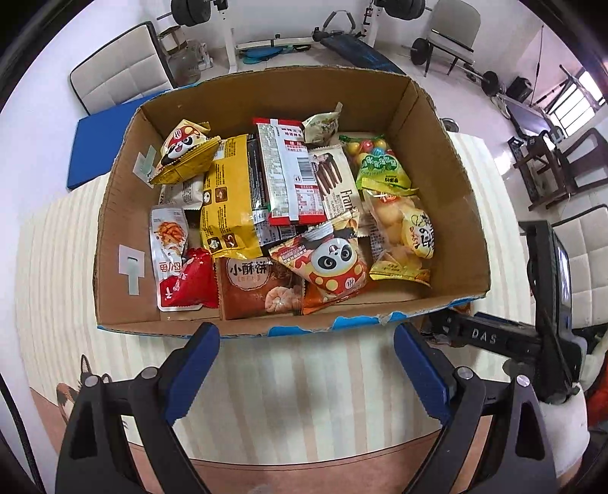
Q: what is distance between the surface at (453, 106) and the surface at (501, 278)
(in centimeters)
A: 167.9
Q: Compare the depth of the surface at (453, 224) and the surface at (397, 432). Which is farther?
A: surface at (397, 432)
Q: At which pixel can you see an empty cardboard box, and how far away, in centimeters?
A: Empty cardboard box not found
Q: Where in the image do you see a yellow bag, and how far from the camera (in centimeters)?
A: (227, 198), 21.7 centimetres
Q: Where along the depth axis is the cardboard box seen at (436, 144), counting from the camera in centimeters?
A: 18.2
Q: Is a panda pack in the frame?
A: Yep
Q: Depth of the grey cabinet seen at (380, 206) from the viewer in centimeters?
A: No grey cabinet in this image
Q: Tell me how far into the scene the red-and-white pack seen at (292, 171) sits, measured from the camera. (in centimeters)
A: 21.5
